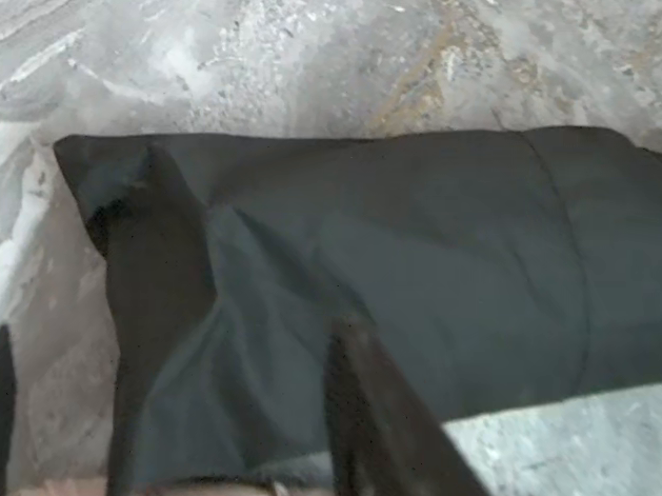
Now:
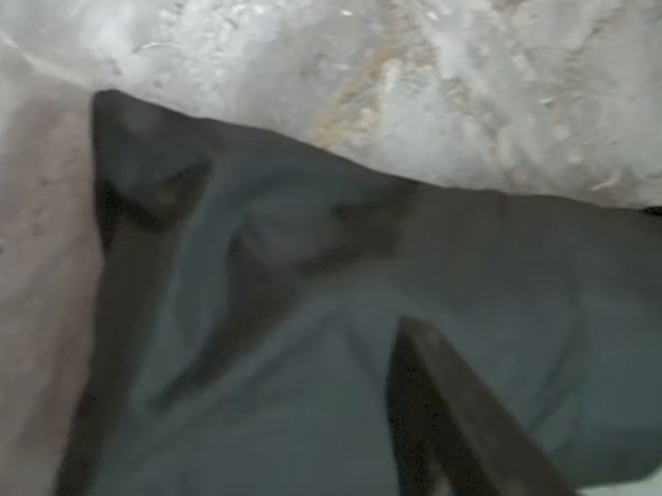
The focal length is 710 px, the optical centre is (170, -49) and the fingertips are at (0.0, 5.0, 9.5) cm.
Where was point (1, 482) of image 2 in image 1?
[103, 438]
